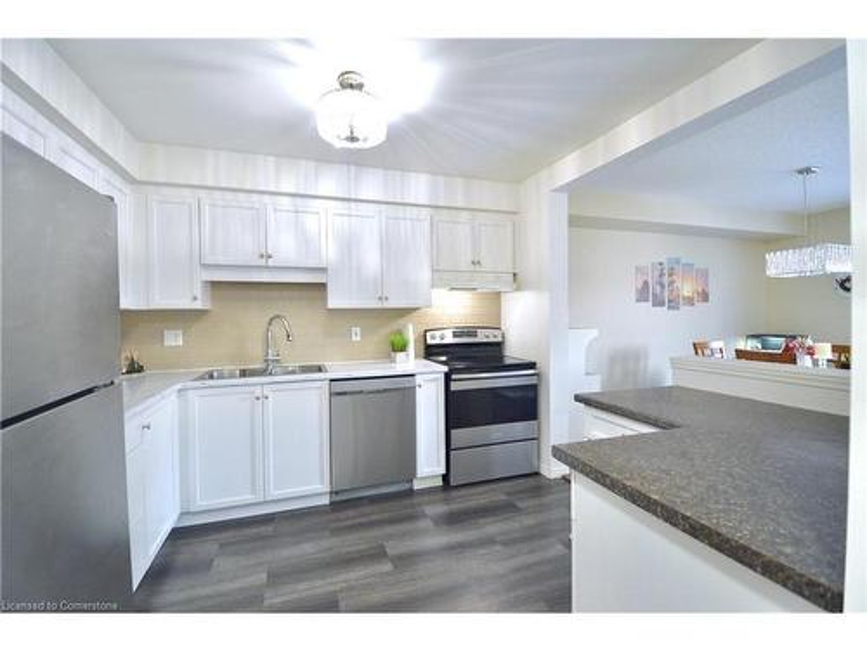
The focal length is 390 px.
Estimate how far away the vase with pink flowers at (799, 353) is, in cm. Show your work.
Opposite edges: (799, 336), (799, 366)
Actual size ≈ 24.4 cm
Apparent size = 366 − 336 = 30 px
Distance from the camera = focal length × actual size ÷ apparent size = 390 × 24.4 ÷ 30 = 317.2 cm
